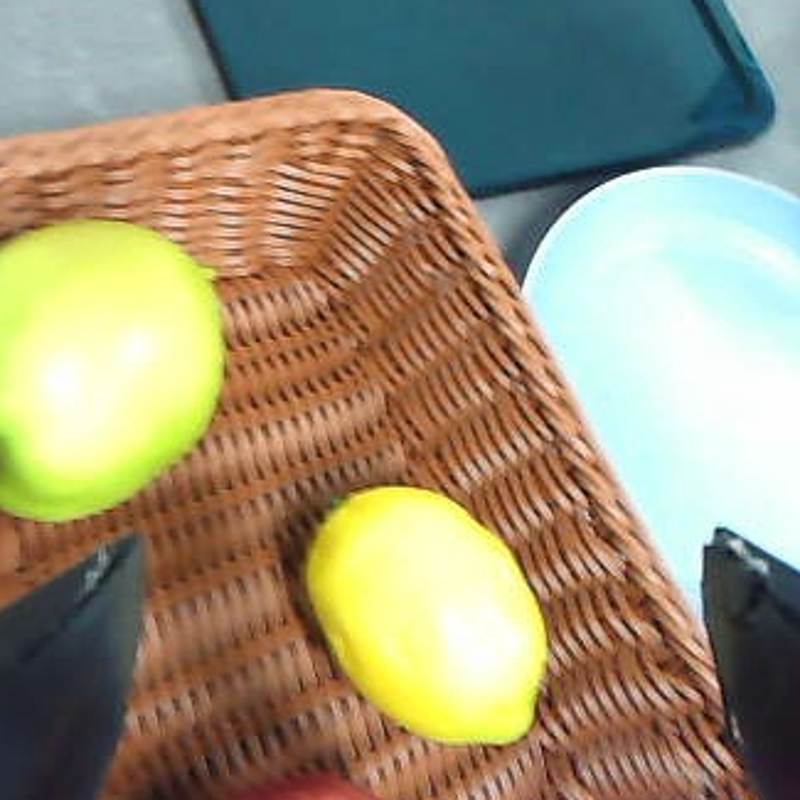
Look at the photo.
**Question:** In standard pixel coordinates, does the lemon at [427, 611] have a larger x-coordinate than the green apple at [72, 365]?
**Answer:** yes

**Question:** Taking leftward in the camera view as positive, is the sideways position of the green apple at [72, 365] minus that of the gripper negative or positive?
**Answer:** positive

